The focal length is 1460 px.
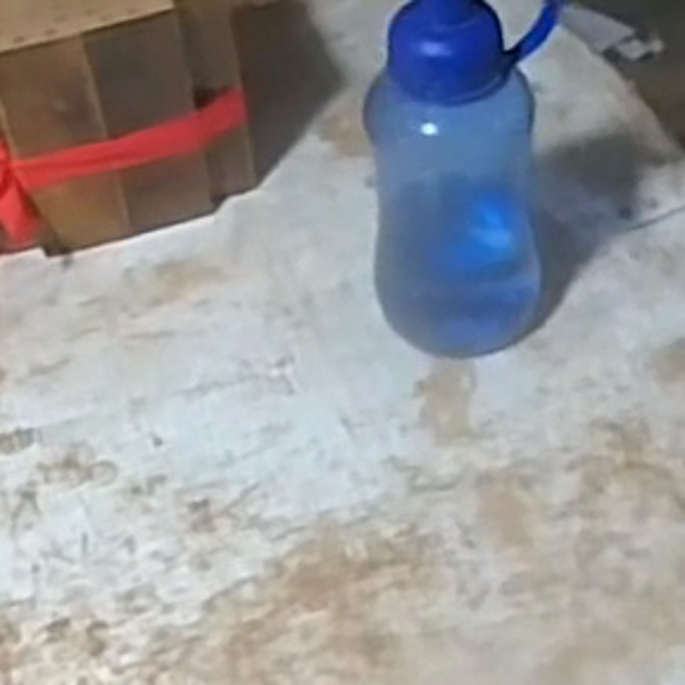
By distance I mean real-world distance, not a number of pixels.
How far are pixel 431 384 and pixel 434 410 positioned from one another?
23 millimetres

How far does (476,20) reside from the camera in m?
0.849

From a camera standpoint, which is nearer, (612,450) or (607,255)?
(612,450)

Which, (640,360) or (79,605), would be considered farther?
(640,360)

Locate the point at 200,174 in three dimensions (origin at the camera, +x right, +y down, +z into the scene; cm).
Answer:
(-10.4, -12.2, 106.3)

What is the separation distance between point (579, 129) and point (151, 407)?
0.403 m

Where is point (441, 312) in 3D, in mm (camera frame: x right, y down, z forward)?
(66, -20, 975)

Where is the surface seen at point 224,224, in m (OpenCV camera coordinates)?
(-0.090, -0.090, 1.110)

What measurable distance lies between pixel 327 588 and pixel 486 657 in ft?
0.348

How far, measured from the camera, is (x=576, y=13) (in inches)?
102.18

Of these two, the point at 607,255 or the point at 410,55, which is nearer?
the point at 410,55

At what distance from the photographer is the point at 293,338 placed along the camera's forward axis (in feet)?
3.344

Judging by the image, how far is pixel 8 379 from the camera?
100.8 cm

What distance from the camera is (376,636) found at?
84.5 cm

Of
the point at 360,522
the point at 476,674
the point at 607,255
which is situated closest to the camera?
the point at 476,674

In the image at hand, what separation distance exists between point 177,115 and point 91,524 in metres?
0.299

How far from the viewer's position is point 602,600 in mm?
829

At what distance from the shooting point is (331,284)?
1056 millimetres

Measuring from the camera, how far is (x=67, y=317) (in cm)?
104.6

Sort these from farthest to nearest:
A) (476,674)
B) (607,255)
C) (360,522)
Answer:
1. (607,255)
2. (360,522)
3. (476,674)

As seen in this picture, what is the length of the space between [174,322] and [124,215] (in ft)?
0.320

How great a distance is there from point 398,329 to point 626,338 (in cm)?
15.3

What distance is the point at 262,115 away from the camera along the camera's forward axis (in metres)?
1.338
